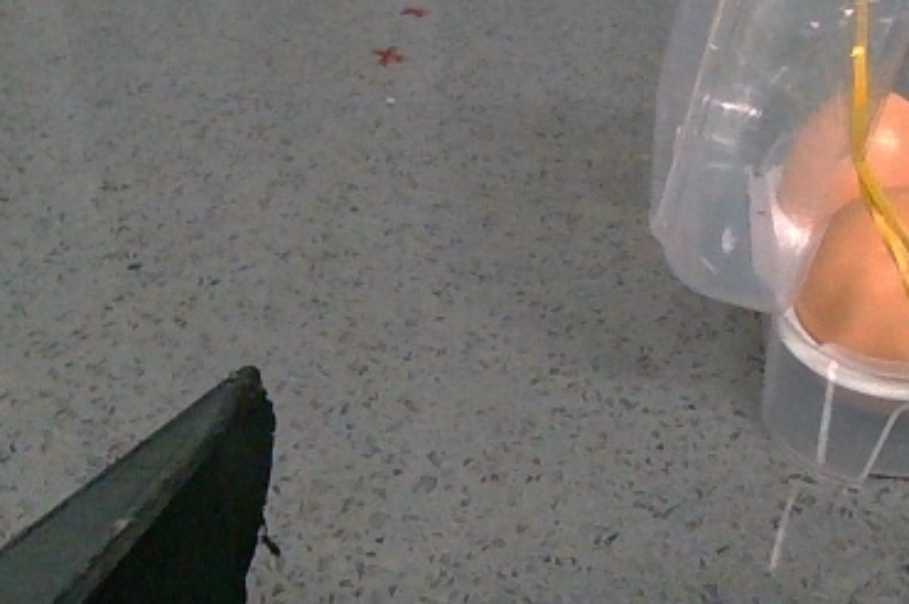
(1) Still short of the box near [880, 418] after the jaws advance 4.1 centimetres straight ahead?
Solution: yep
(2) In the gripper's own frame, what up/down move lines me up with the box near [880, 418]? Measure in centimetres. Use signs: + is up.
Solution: -7.6
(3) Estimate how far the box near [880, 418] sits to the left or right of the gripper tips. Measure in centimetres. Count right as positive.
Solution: +5.5
